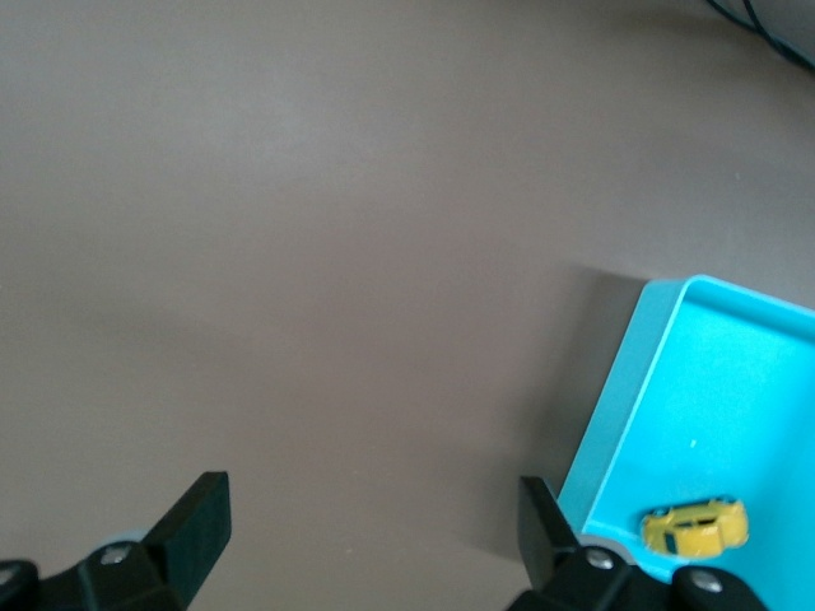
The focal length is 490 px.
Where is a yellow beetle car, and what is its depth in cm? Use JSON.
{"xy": [693, 527], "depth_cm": 49.9}
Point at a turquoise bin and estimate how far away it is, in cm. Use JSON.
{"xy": [609, 420], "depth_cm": 46.0}
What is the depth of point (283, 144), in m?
0.511
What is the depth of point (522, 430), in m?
0.529
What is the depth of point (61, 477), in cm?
57.2
